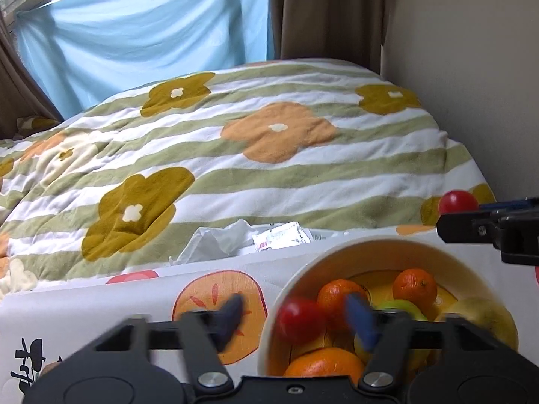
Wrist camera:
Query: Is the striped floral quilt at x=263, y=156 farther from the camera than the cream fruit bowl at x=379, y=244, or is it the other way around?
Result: the striped floral quilt
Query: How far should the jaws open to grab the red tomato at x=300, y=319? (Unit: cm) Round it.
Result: ~3 cm
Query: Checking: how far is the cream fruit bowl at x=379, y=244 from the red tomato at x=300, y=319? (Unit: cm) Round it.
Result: ~9 cm
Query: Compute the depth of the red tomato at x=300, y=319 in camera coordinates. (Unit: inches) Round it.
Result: ~7 in
